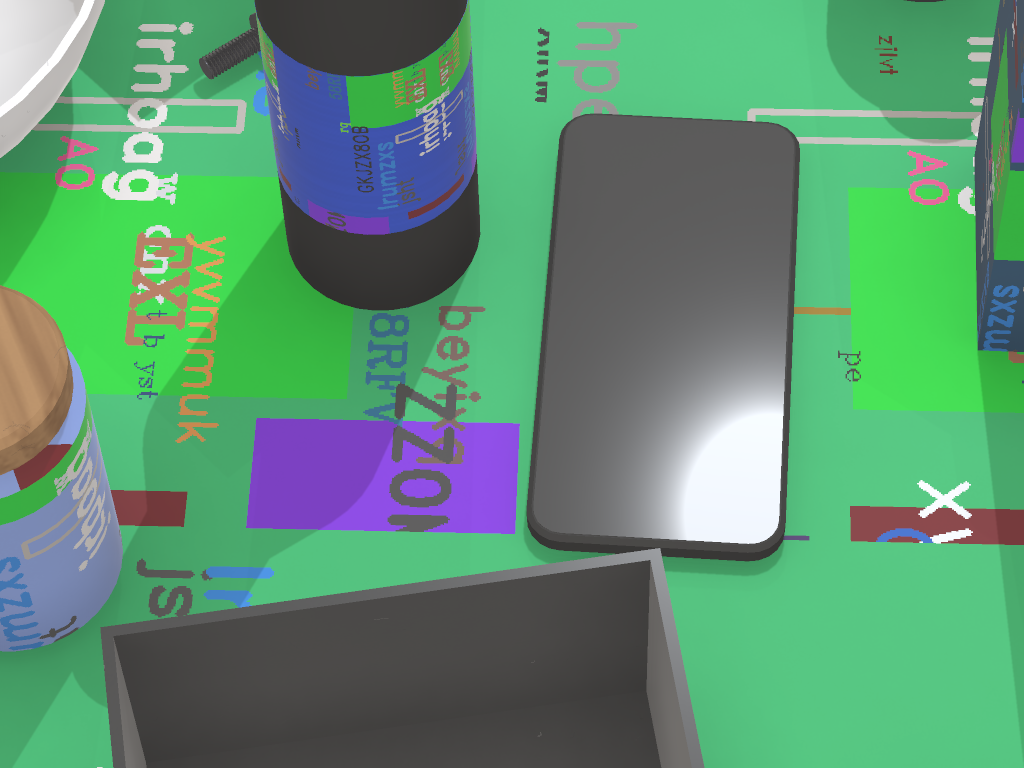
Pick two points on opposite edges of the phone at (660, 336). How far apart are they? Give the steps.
Real size ≈ 7.5 cm
Opposite edges: (542, 330), (792, 343)
Apparent size = √((792 − 542)² + (343 − 330)²) = 250 px
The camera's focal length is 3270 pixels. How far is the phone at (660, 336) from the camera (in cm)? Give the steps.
Distance = focal length × real size ÷ apparent size = 3270 × 7.5 ÷ 250 = 98.1 cm
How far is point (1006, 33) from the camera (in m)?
0.933
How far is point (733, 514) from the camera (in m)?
0.944
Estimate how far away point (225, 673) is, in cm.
87.4
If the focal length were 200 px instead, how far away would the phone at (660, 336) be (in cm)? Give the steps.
Distance = focal length × real size ÷ apparent size = 200 × 7.5 ÷ 250 = 6.0 cm
